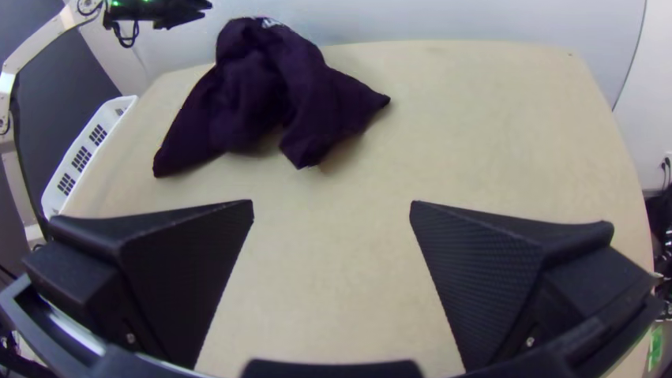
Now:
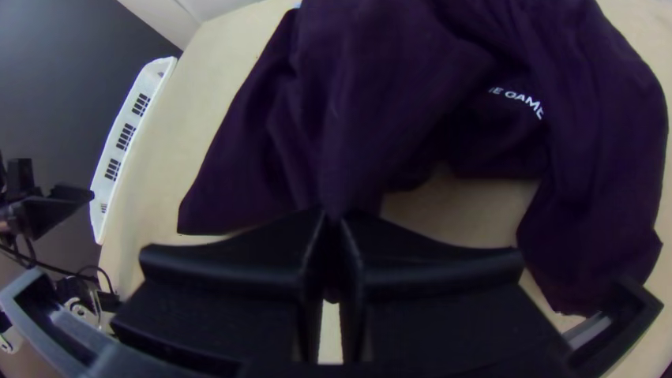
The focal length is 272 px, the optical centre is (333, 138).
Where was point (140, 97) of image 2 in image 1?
[98, 127]
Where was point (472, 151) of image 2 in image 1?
[289, 112]
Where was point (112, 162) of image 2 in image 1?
[66, 177]
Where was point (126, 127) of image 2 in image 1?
[82, 150]
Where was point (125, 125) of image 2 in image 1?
[81, 148]
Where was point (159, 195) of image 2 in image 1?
[125, 172]
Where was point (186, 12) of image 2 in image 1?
[144, 66]
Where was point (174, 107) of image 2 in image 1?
[139, 125]
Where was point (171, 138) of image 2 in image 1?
[137, 141]
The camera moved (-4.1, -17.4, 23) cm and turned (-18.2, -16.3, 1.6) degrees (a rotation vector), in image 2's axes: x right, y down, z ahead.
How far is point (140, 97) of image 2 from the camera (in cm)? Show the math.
Match in image 1: (98, 127)
Lens distortion: too large to triangulate
Depth ≈ 83.4 cm
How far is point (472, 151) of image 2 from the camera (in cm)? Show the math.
Match in image 1: (289, 112)
Lens distortion: too large to triangulate
Depth ≈ 14.9 cm
